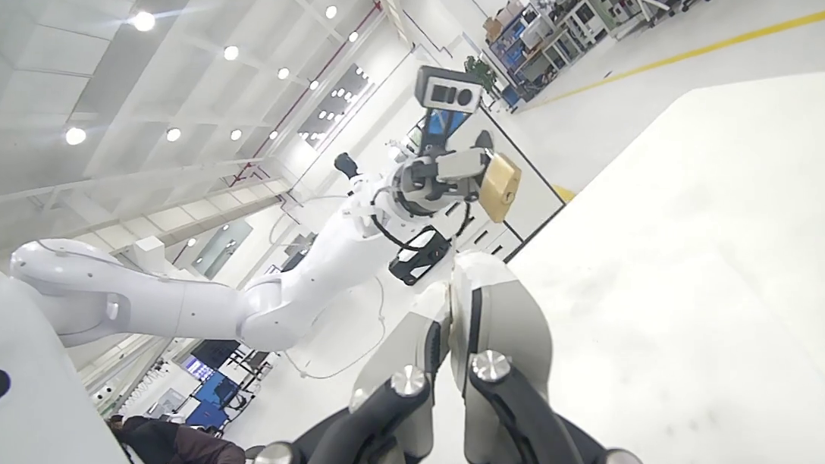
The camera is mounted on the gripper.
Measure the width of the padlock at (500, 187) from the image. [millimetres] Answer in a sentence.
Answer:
A grasp on the padlock at (500, 187) requires a jaw opening of about 29 millimetres.
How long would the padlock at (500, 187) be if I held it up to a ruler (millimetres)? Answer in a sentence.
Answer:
At its longest, the padlock at (500, 187) measures roughly 46 millimetres.
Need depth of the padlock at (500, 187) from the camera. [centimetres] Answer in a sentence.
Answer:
Measured from the camera, the padlock at (500, 187) is 27.3 centimetres away.
